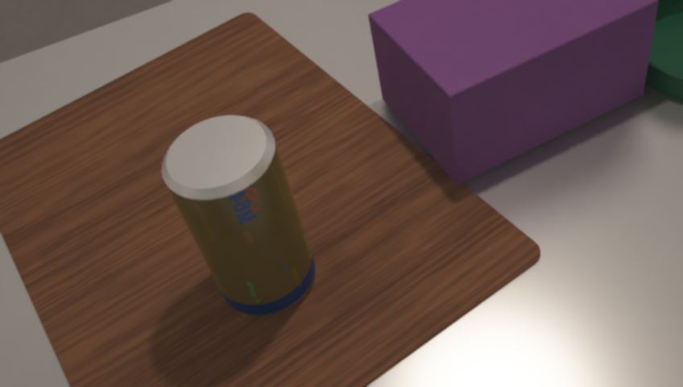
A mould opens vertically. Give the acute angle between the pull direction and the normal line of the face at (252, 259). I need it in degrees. 90
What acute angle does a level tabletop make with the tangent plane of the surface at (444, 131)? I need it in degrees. 90
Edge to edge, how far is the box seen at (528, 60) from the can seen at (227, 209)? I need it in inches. 4.6
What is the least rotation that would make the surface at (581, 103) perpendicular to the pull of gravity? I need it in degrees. 90
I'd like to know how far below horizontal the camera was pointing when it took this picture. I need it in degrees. 46
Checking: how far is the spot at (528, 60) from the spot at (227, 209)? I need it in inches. 8.7
